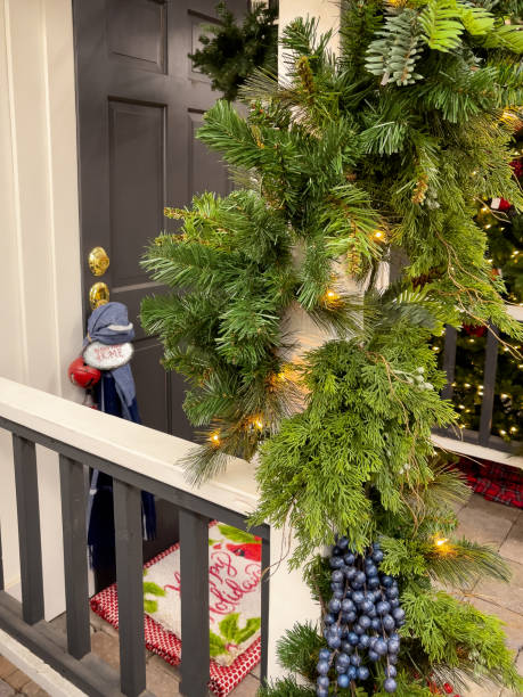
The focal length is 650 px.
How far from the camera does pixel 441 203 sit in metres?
0.85

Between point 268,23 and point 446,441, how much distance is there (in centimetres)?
204

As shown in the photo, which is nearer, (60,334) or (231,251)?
(231,251)

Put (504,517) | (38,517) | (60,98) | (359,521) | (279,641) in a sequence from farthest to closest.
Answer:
(504,517)
(60,98)
(38,517)
(279,641)
(359,521)

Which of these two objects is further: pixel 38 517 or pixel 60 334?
pixel 60 334

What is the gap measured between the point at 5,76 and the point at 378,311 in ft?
4.97

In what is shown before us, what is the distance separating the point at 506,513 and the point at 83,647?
2.11 m

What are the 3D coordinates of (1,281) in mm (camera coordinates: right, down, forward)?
(-786, -202, 1969)

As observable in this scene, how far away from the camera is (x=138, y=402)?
2467 millimetres

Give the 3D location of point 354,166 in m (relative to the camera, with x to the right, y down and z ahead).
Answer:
(0.12, -0.23, 0.82)

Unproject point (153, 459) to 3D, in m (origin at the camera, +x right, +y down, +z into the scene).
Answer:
(-0.20, 0.20, 1.19)

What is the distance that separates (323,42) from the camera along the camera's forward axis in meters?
0.79

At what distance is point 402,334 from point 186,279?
31cm

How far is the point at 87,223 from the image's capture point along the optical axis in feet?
6.98

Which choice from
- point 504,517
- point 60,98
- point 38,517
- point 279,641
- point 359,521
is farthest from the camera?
point 504,517

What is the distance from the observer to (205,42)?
1764 millimetres

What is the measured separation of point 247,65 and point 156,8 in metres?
0.78

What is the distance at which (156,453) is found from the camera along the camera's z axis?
1207 millimetres

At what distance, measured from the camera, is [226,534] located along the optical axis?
2709 millimetres

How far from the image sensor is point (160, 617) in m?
2.23

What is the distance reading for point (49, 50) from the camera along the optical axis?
194 centimetres

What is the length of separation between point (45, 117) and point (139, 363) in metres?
0.91

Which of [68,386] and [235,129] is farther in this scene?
[68,386]
